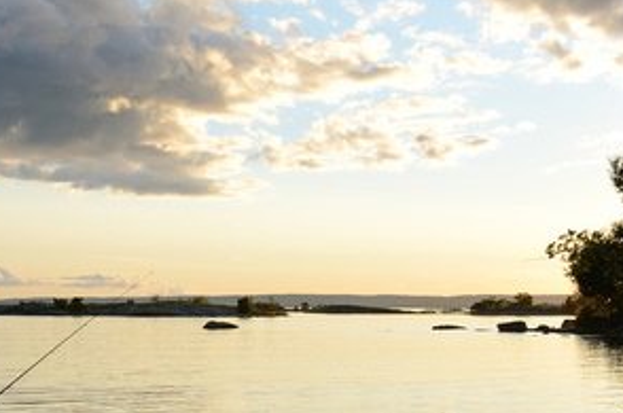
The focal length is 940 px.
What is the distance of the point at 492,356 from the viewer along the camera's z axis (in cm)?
8089

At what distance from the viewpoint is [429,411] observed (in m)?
38.1

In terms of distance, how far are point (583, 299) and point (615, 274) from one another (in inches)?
53.9

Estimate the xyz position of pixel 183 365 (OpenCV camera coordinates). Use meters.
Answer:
(-8.90, 11.06, 64.25)

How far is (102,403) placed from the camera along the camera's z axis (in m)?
40.5

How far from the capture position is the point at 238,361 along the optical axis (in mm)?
68446

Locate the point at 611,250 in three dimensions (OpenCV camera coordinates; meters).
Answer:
(4.16, 0.68, 14.04)

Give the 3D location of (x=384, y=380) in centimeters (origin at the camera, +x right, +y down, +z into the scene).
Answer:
(407, 988, 5362)

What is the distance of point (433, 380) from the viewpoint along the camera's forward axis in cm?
5438

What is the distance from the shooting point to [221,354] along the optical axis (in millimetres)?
76687

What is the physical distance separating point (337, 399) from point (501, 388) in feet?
38.6

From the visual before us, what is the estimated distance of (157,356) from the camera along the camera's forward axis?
73.9m

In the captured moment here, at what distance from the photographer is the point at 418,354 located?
81244mm

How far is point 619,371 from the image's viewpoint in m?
64.6
